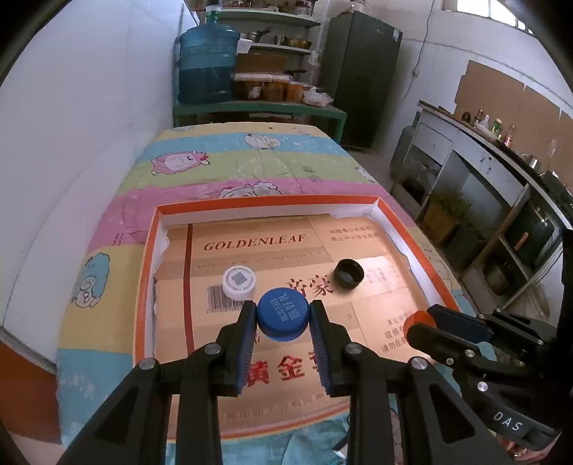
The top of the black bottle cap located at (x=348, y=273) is 18 mm above the work surface.
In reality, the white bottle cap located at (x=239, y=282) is 28 mm wide.
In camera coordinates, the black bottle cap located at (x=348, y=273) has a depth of 220 mm.
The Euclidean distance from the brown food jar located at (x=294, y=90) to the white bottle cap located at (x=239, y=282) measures 1037 mm.
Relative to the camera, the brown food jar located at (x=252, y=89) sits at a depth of 794 mm.
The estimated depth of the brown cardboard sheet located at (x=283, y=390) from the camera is 143 mm.
